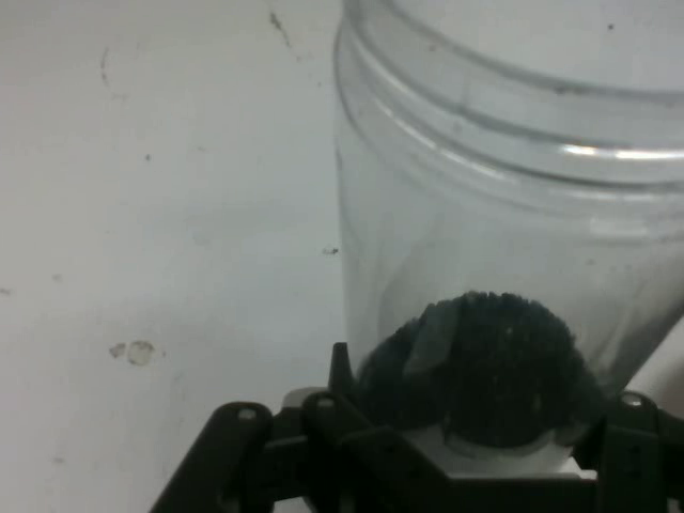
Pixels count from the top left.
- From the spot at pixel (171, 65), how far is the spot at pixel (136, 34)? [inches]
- 1.7 inches.
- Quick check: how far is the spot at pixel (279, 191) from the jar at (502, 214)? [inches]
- 4.8 inches.
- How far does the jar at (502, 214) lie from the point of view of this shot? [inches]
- 12.5 inches.
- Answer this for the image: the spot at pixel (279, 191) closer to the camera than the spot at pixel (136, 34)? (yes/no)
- Yes.
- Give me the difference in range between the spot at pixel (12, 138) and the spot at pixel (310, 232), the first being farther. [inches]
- 2.3 inches.
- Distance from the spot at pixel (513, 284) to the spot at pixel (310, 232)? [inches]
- 4.2 inches.
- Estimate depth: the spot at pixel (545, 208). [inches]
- 12.5 inches.
